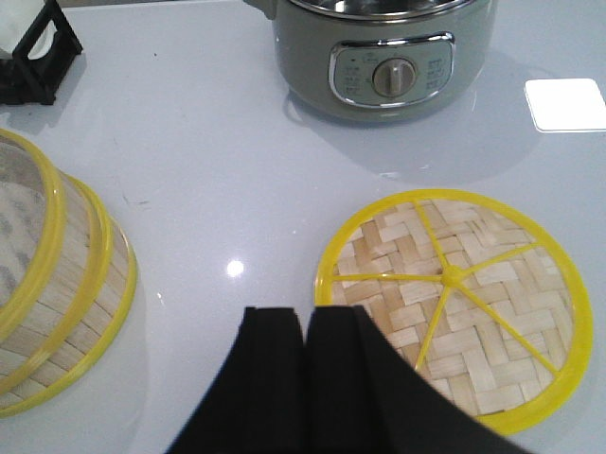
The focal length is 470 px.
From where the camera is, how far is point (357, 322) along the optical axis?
0.108 m

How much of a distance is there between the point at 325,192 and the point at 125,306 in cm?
22.1

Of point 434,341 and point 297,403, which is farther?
point 434,341

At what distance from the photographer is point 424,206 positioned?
43.4 centimetres

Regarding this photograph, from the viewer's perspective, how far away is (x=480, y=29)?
458 millimetres

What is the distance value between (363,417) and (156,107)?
0.567m

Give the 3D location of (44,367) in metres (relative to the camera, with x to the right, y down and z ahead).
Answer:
(-0.194, 0.115, 0.356)

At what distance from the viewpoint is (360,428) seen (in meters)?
0.079

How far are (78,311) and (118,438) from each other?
4.07 inches

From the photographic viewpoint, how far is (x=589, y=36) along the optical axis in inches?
23.27

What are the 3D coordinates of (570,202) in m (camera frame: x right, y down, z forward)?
(0.260, -0.013, 0.453)

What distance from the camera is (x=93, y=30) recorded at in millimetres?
699

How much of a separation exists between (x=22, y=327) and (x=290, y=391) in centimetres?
29.6

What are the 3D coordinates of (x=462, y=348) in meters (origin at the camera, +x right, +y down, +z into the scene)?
(0.120, 0.098, 0.347)

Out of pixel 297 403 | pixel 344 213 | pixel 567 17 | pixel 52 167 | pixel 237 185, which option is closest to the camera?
pixel 297 403

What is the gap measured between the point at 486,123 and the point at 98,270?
0.423 metres

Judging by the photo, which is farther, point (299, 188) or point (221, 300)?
point (299, 188)

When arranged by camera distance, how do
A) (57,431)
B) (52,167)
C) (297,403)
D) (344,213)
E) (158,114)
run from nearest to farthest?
(297,403)
(52,167)
(57,431)
(344,213)
(158,114)

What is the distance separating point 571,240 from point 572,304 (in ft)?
0.267

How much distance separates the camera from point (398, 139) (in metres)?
0.520

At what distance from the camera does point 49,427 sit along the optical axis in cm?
37.4

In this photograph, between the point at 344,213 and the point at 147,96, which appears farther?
the point at 147,96

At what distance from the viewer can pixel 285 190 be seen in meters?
0.492
